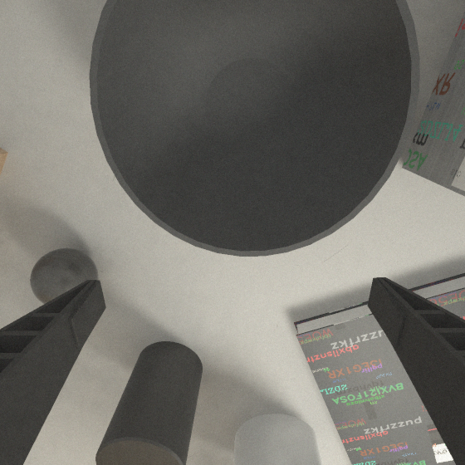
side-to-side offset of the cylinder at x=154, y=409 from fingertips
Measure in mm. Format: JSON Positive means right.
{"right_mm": -50}

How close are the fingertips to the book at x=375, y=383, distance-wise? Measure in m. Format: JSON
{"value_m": 0.193}

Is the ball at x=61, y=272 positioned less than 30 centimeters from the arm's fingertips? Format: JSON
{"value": true}

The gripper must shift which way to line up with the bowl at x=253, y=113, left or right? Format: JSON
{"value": "right"}

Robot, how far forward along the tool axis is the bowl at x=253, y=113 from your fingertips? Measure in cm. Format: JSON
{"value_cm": 9.8}

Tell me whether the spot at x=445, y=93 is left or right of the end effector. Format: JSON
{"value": "right"}

